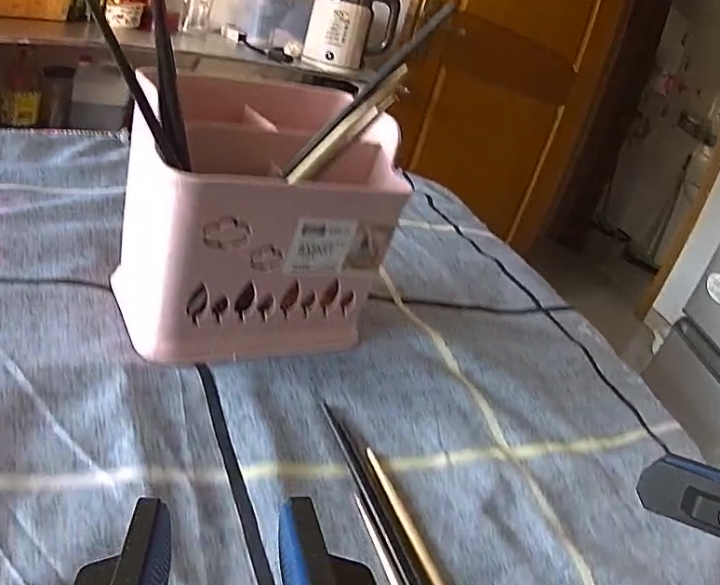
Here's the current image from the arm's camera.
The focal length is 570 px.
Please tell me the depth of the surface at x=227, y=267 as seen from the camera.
The distance between the lens and the surface at x=227, y=267 is 11.4 inches.

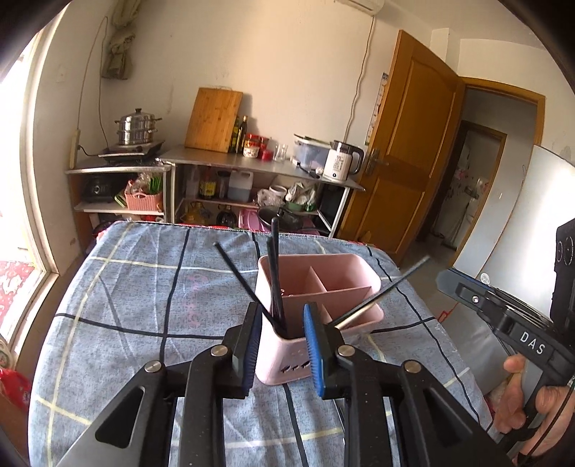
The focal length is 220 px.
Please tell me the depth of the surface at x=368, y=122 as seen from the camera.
The distance between the lens and the surface at x=368, y=122 is 57.1 inches.

